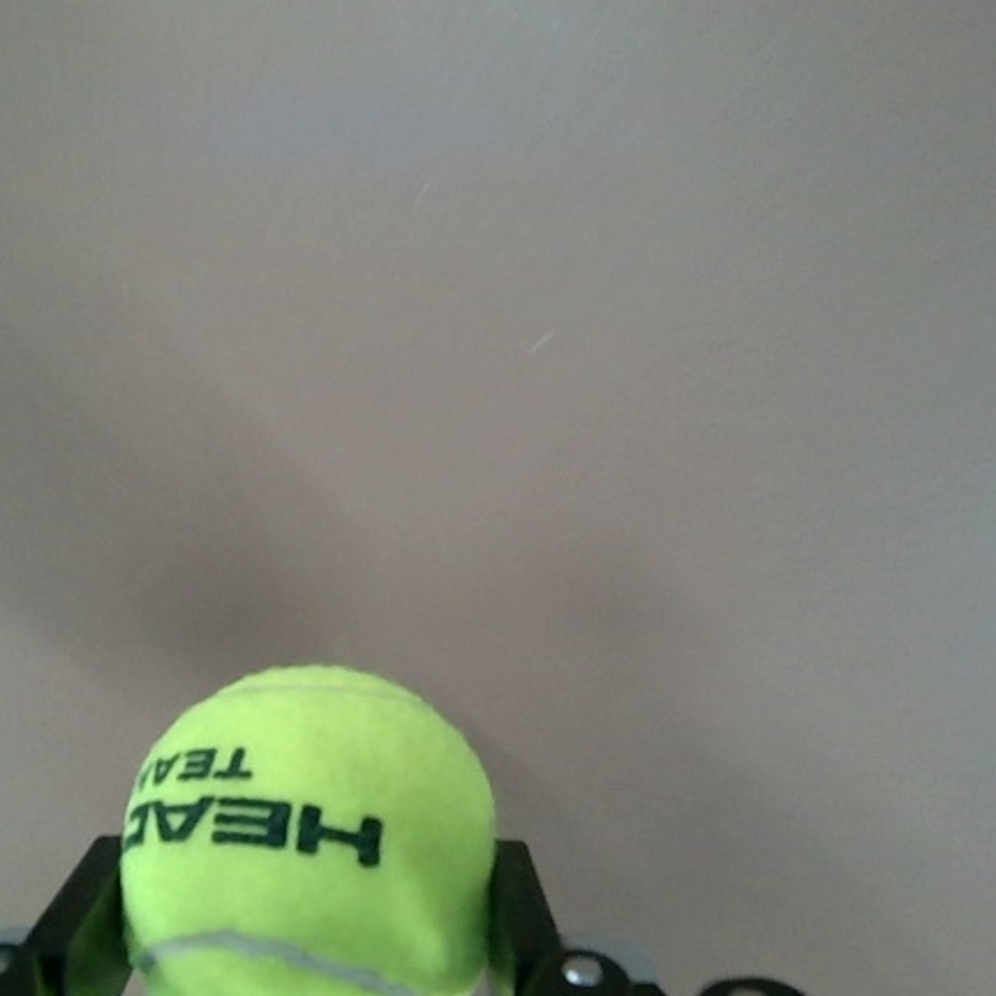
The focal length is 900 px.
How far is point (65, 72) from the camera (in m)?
0.19
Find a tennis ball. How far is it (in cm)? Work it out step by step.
Position in the image: (306, 865)
Edges: (121, 875), (488, 875)
Size in pixels = 488 - 121 = 367 px
True size ≈ 5.5 cm
Distance = focal length × true size / size in pixels = 900 × 5.5 / 367 = 13.5 cm
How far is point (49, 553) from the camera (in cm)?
21.5
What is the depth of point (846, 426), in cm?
18.2
